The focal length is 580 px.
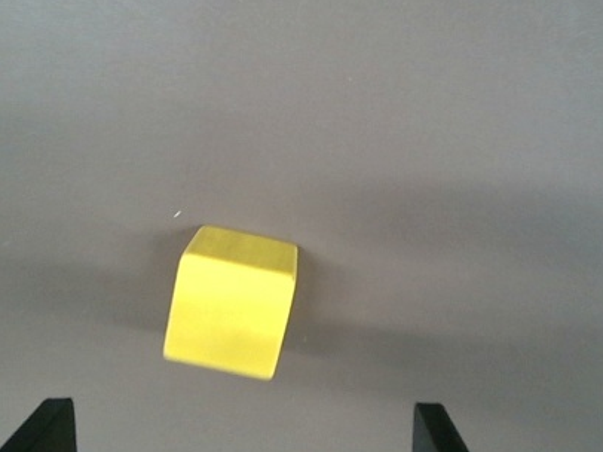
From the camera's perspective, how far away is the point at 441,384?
0.305m

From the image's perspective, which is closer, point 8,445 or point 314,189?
point 8,445

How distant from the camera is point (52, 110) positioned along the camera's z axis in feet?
0.885

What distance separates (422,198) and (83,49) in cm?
17.5

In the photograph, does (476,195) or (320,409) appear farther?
(320,409)

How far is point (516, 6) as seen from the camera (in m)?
0.256

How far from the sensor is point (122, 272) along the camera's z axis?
11.45 inches

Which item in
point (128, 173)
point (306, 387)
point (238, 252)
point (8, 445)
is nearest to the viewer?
point (8, 445)

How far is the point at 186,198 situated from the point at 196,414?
0.119m

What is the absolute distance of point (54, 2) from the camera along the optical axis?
0.844 ft

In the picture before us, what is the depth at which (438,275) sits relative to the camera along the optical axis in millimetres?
289

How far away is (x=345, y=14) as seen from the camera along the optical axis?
258 mm

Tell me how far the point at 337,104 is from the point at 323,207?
0.163 ft

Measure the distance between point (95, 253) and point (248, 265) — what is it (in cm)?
9.4

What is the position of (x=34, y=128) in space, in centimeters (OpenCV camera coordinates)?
(-12.9, -4.7, 27.2)

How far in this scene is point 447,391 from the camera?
306mm

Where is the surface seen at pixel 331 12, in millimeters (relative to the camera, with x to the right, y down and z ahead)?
(14, -97, 257)

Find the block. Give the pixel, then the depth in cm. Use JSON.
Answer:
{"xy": [232, 304], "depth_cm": 24.2}
